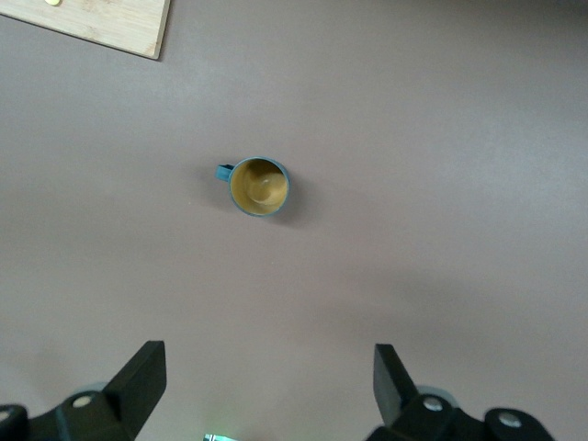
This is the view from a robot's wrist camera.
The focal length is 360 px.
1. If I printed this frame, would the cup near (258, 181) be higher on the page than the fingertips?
yes
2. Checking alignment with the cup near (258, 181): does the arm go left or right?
left
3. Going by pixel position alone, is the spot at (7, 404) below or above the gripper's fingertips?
below
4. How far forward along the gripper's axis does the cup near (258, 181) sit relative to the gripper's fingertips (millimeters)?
420 millimeters
